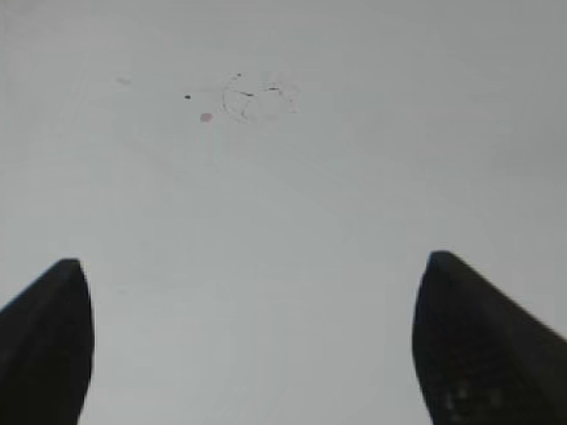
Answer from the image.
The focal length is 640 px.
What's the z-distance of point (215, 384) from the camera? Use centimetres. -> 34.2 cm
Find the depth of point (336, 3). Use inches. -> 19.5 in
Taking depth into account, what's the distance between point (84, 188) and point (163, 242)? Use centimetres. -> 6.8 cm
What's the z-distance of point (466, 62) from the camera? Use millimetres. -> 457 mm
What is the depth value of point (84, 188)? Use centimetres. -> 40.9 cm
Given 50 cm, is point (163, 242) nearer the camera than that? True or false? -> true
